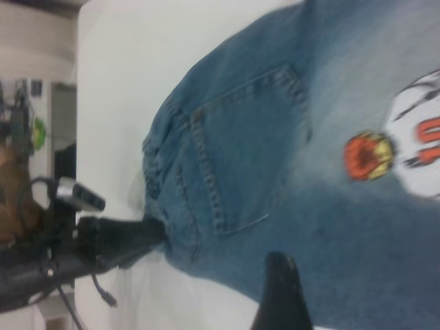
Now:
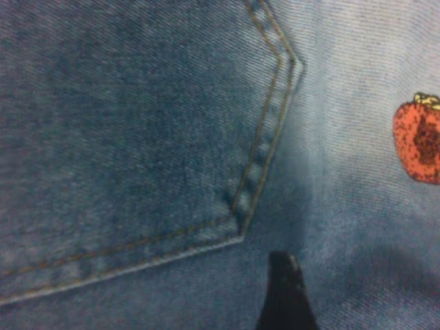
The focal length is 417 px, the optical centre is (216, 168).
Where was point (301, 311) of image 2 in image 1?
on the gripper
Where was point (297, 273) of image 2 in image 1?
on the gripper
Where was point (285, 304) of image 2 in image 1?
on the gripper
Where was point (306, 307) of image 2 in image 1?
on the gripper
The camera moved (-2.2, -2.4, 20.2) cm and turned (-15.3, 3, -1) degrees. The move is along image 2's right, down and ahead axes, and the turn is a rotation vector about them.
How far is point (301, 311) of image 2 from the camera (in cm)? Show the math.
Same point in image 1: it moves with the camera, so can't triangulate
Estimated depth ≈ 9.2 cm
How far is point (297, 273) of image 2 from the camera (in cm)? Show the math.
Same point in image 1: it moves with the camera, so can't triangulate
Estimated depth ≈ 11.1 cm
